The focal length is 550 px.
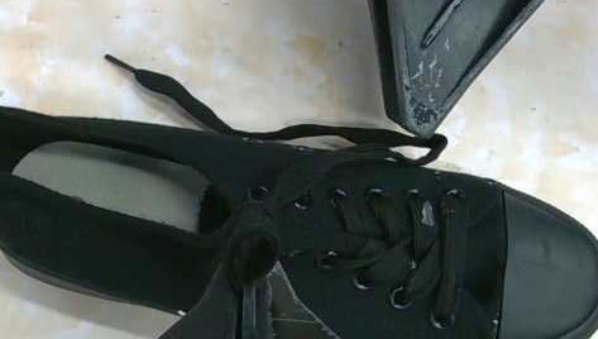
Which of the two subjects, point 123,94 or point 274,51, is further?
point 274,51

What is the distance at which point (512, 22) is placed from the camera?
21.1 cm

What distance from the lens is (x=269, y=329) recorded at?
95mm

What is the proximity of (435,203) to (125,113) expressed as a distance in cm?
14.3

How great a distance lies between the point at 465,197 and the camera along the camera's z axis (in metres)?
0.221

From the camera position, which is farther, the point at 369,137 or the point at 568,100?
the point at 568,100

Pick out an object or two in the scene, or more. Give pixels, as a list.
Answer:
- thin black lace (254,244)

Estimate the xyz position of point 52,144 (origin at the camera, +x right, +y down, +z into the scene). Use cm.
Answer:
(-9.7, -1.0, 20.8)

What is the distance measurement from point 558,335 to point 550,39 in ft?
0.564

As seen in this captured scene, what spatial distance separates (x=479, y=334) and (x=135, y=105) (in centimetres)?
17.7

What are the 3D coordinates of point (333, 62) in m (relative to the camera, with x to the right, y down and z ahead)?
(0.016, -0.054, 0.281)

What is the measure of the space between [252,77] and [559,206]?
0.164 m

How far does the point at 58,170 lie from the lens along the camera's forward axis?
0.684 ft

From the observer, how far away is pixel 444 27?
215 millimetres

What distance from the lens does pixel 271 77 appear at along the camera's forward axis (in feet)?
0.891

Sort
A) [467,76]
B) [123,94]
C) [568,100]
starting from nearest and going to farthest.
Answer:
[467,76]
[123,94]
[568,100]

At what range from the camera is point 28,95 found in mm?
244

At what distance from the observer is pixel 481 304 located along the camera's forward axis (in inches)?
8.19
